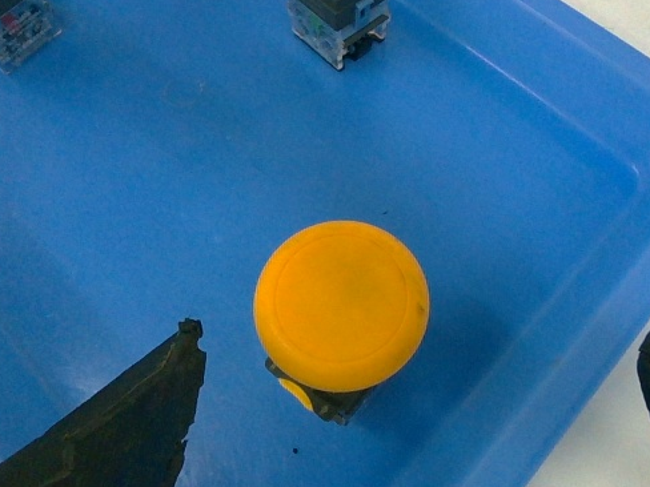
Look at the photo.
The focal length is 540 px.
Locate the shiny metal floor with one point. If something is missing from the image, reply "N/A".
N/A
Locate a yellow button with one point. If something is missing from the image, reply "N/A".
x=340, y=305
